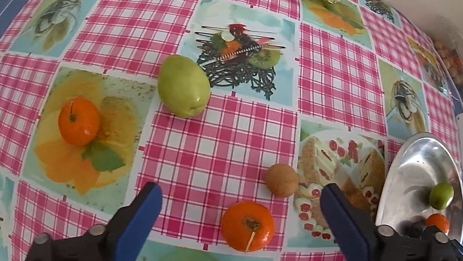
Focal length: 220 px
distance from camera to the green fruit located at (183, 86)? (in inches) ~5.9 inches.
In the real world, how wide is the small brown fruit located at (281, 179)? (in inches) ~0.9 inches.
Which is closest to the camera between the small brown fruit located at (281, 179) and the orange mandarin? The orange mandarin.
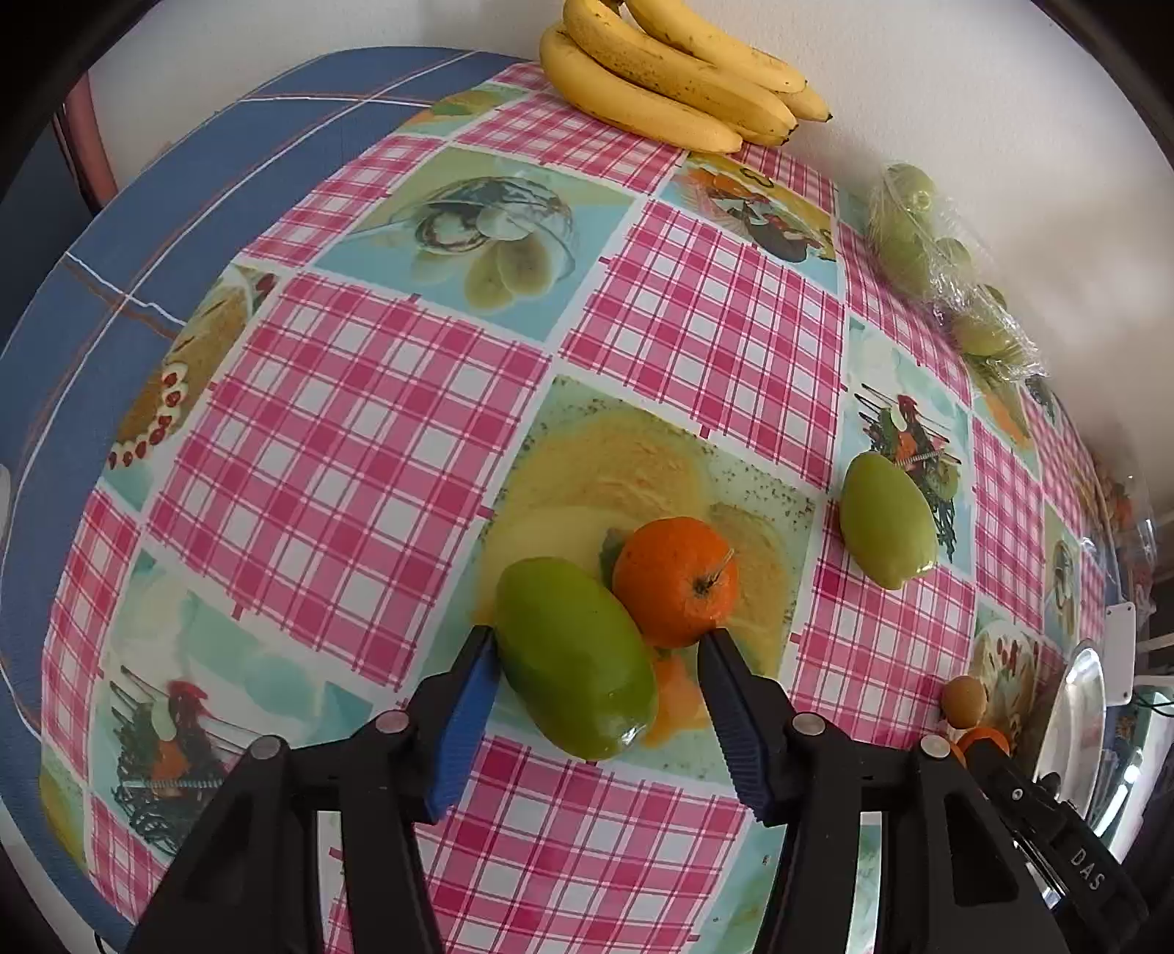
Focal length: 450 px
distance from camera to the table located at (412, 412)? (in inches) ~5.5 inches.
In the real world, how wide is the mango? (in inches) ~1.4 inches.
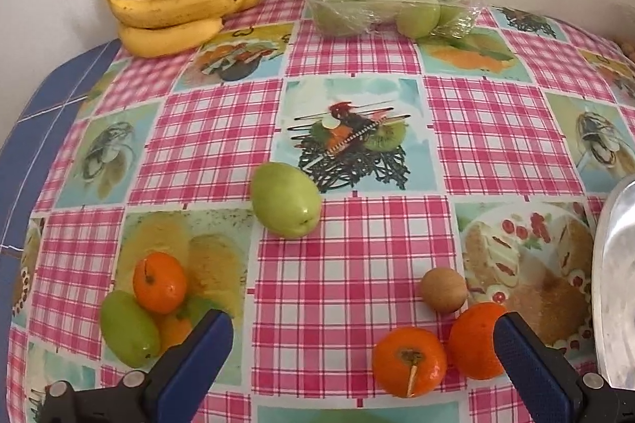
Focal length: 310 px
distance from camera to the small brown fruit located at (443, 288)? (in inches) ~6.2 inches.
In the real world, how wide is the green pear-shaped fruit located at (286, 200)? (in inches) ~1.6 inches.
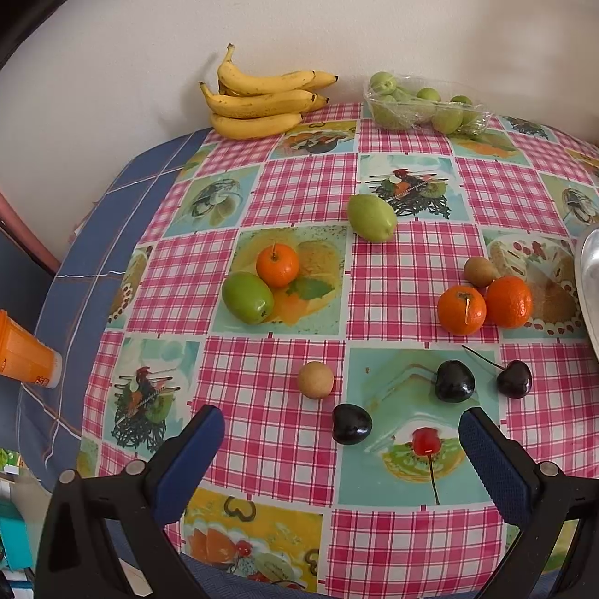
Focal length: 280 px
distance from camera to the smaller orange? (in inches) ~8.7 inches.
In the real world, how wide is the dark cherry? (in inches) ~1.0 inches.
